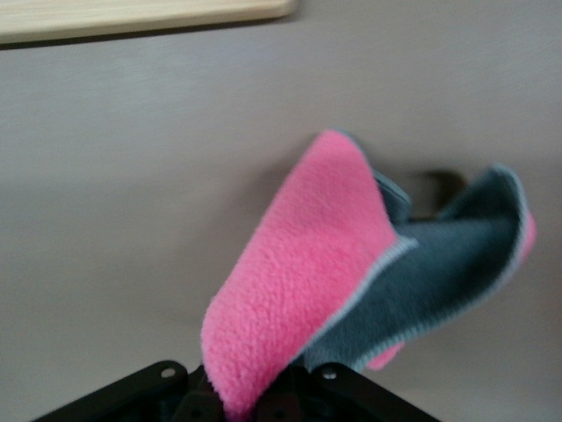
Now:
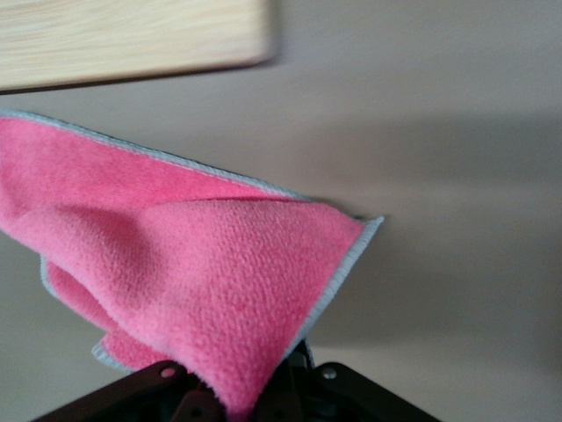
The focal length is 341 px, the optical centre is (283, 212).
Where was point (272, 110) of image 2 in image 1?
[292, 64]
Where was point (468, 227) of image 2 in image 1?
[470, 169]
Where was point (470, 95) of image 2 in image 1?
[467, 48]
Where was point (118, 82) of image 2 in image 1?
[135, 37]
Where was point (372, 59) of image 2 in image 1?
[384, 16]
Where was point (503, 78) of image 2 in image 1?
[493, 33]
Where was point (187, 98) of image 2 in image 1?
[208, 54]
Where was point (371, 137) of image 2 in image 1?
[383, 88]
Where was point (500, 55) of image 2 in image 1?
[490, 13]
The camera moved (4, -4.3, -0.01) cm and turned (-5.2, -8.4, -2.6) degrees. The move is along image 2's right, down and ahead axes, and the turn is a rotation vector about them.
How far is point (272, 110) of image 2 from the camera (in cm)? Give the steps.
In image 1: (292, 64)
Lens distortion: small
Corrected for the turn = (292, 64) rotated by (5.2, 8.4, 2.6) degrees = (352, 24)
Parallax in y = 24 - 110 = -86 px
Pixels from centre = 24 - 212 = -188 px
Depth = (focal length * move down - pixels from centre * move ahead) / parallax = (341 * (-4.3) - (-188) * (-0.01)) / (-86) = (-1466.3 - 1.88) / (-86) = -1468.18 / (-86) = 17.1 cm
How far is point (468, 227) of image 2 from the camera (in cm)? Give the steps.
In image 1: (470, 169)
Lens distortion: small
Corrected for the turn = (470, 169) rotated by (5.2, 8.4, 2.6) degrees = (548, 142)
Parallax in y = 142 - 227 = -85 px
Pixels from centre = 142 - 212 = -70 px
Depth = (focal length * move down - pixels from centre * move ahead) / parallax = (341 * (-4.3) - (-70) * (-0.01)) / (-85) = (-1466.3 - 0.7) / (-85) = -1467 / (-85) = 17.3 cm
